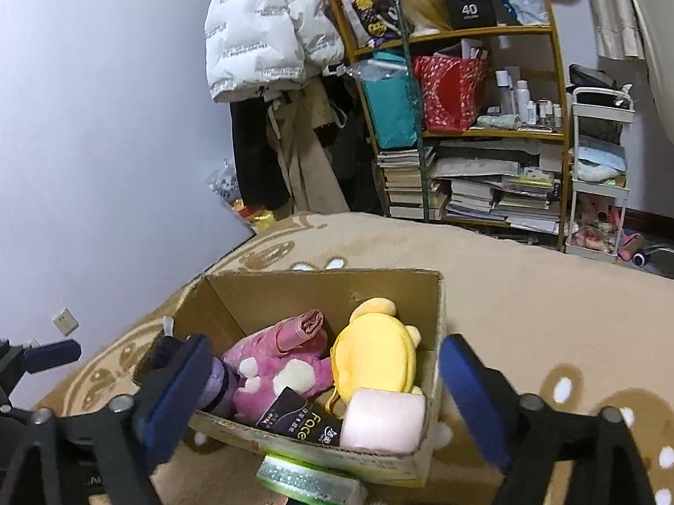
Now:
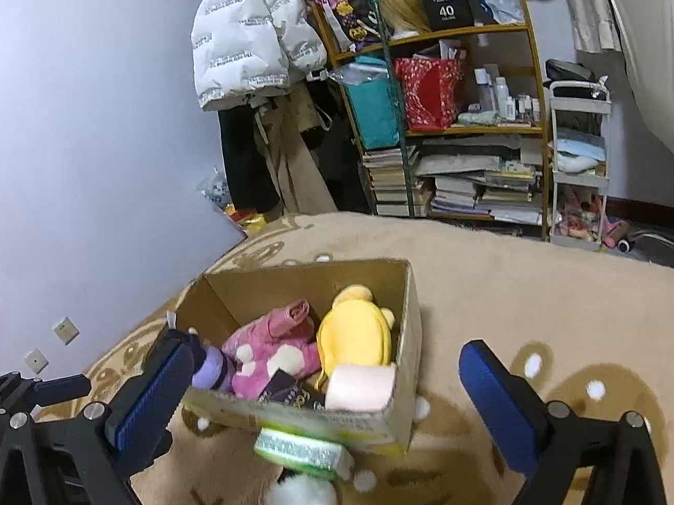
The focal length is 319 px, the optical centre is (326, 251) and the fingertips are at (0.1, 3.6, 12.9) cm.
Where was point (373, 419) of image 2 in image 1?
[400, 461]
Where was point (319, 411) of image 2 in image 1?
[336, 448]
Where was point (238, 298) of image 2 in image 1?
[243, 303]
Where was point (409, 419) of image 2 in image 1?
[431, 449]
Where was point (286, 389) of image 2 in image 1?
[294, 411]
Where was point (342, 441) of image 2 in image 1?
[357, 474]
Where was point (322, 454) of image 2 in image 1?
[333, 490]
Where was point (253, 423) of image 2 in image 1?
[256, 448]
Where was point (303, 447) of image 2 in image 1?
[312, 480]
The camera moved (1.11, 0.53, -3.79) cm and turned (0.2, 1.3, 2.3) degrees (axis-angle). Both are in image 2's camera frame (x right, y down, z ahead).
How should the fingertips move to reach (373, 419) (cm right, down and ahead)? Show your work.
Match in image 1: (400, 461)
Lens distortion: too large to triangulate
Depth by eye ≈ 17.5 cm
Right of the camera ≈ 2.9 cm
Down from the camera ≈ 10.3 cm
Offset = (right, down, depth) - fingertips = (2.9, 10.3, 17.5) - (0.1, 3.6, 12.9) = (2.8, 6.7, 4.6) cm
Is that point where the fingertips would close? no
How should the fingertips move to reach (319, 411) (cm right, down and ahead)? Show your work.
Match in image 1: (336, 448)
Lens distortion: too large to triangulate
Depth by eye ≈ 18.6 cm
Right of the camera ≈ -0.4 cm
Down from the camera ≈ 10.3 cm
Offset = (right, down, depth) - fingertips = (-0.4, 10.3, 18.6) - (0.1, 3.6, 12.9) = (-0.5, 6.7, 5.7) cm
Is that point where the fingertips would close? no
